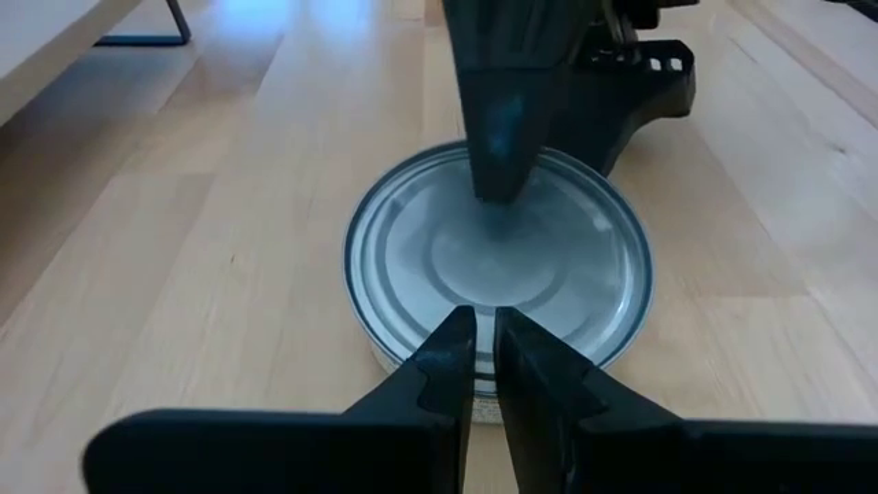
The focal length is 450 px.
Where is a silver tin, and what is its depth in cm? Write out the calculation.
Pixel: (546, 255)
Endpoints: (369, 333), (624, 202)
Apparent size = sqrt((624 - 369)^2 + (333 - 202)^2) = 287 px
True size: about 8.6 cm
Distance = focal length * true size / apparent size = 450 * 8.6 / 287 = 13.5 cm
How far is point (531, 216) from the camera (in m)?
0.138
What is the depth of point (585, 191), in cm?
14.1
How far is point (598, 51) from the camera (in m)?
0.190
